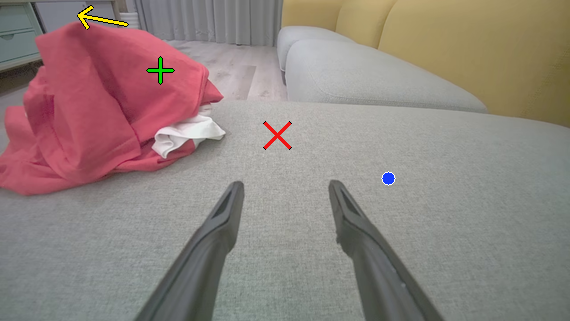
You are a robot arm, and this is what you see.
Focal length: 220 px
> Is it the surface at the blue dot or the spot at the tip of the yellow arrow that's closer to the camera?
The surface at the blue dot
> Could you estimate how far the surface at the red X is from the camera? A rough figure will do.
0.27m
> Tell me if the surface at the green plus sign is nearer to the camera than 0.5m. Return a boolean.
True
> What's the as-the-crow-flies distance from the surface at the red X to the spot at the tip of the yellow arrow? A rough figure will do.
2.55m
